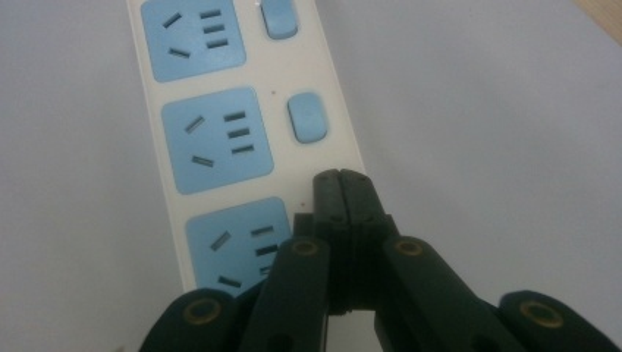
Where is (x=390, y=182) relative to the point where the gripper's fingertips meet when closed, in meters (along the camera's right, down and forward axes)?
(0.028, -0.003, 0.033)

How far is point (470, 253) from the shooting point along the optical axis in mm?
143

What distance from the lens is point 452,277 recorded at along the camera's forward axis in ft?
0.20

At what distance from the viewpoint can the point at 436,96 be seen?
0.15 metres

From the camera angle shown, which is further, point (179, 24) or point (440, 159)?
point (440, 159)

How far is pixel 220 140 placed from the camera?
113mm

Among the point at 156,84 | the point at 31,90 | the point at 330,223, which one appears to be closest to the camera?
the point at 330,223

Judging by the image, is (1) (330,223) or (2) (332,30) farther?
(2) (332,30)

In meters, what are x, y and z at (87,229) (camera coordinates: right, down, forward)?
(-0.094, 0.023, 0.134)

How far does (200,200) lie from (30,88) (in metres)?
0.10

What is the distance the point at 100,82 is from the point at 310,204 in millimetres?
114

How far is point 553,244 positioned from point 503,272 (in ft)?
0.09

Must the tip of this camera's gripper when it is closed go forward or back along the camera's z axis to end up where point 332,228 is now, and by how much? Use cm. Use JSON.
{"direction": "back", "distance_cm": 3.6}

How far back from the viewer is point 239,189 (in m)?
0.11

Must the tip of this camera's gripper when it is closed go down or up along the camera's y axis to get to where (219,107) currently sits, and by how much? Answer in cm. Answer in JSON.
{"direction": "up", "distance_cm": 3.1}

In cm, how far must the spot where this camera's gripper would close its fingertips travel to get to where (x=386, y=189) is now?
4.2

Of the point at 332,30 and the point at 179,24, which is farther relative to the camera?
the point at 332,30

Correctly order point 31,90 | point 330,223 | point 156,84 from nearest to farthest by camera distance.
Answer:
point 330,223
point 156,84
point 31,90

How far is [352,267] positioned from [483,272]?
0.312 ft

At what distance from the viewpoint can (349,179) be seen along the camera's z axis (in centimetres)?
9.2

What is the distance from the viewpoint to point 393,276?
2.57 inches

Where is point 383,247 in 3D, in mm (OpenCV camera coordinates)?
(16, 16, 72)

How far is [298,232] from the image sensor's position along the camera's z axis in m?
0.08

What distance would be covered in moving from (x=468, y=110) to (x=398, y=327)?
12.4 cm

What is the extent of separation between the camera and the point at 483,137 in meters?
0.15

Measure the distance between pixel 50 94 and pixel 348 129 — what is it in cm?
13.4

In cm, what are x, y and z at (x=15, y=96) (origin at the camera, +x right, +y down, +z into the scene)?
(-13.1, -3.5, 14.1)
